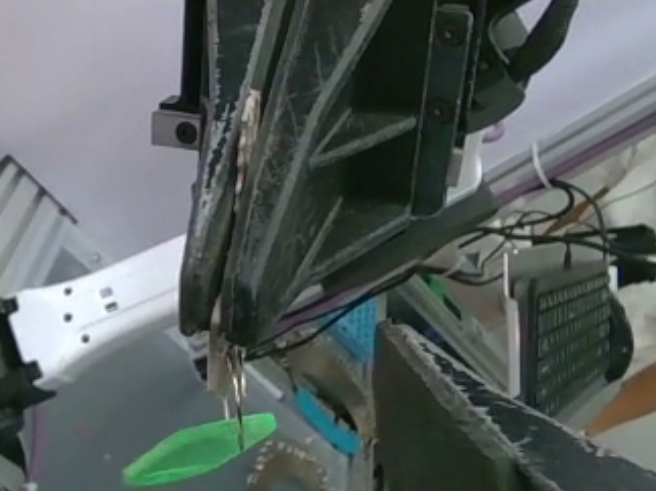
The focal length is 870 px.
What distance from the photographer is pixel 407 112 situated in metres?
0.20

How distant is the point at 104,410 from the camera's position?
2.640 feet

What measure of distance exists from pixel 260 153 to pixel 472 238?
0.70 meters

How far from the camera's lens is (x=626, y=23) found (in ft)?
2.37

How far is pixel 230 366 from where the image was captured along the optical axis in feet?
0.50

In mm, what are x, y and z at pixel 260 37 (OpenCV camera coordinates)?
(-13, -39, 163)

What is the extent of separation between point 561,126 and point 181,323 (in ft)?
2.22

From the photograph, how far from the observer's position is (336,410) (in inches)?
44.88

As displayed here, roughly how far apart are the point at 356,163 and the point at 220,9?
0.05m

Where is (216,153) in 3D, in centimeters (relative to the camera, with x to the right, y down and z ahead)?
(-2.0, -1.6, 15.3)

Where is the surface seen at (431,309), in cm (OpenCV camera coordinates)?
(16.7, 10.5, 151.2)

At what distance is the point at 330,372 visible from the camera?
3.834 ft

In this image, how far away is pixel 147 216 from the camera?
900mm

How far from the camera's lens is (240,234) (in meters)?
0.15

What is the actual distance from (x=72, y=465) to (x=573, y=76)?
0.54 m

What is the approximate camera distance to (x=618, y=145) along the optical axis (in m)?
0.75
